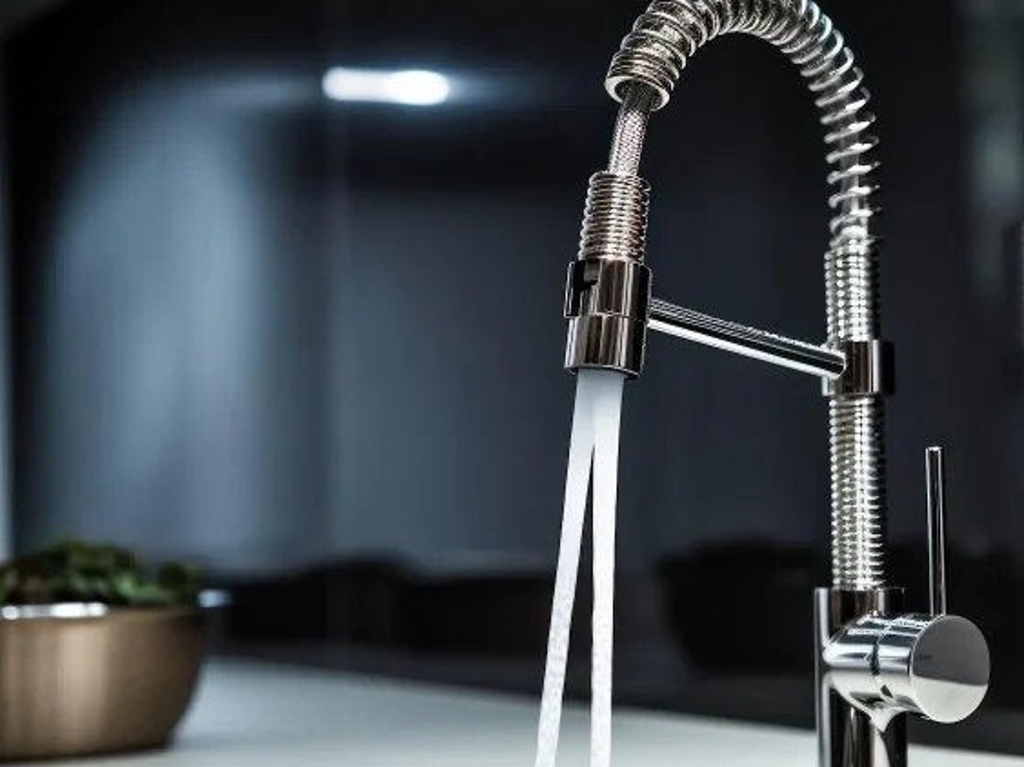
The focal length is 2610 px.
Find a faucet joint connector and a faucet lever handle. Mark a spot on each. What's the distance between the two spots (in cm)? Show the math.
Faucet joint connector: at (608, 315), depth ≈ 112.7 cm
Faucet lever handle: at (935, 529), depth ≈ 123.9 cm
Offset in the image plane ≈ 18.0 cm
Depth offset = 123.9 - 112.7 = 11.2 cm
Total distance = √(offset in the image plane² + depth offset²) = √(18.0² + 11.2²) = 21.2 cm
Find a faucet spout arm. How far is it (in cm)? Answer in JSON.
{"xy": [746, 340], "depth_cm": 121.8}
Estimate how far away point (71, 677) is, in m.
1.52
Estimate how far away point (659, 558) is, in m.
1.76
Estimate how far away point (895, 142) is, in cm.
153.7
